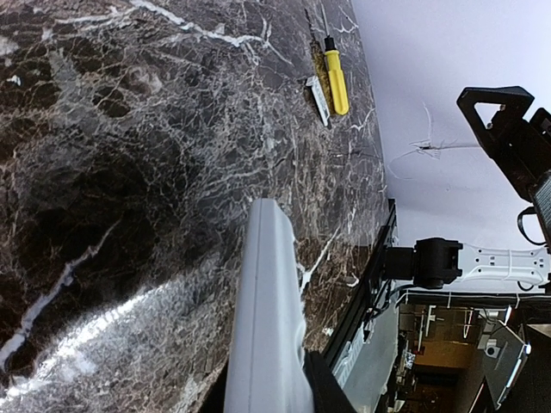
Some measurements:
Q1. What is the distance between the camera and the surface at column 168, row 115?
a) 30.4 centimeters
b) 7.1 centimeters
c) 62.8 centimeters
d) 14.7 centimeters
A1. d)

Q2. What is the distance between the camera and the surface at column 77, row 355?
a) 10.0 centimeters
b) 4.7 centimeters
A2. a)

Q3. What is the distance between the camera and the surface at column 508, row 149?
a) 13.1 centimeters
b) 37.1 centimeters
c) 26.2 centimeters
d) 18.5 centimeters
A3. d)

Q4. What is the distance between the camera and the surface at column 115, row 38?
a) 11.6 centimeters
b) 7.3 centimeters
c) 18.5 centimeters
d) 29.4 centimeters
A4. a)

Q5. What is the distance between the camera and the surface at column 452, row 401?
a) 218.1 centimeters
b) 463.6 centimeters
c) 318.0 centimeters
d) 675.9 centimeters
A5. c)

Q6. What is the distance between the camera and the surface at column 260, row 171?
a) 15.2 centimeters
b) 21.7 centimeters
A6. b)

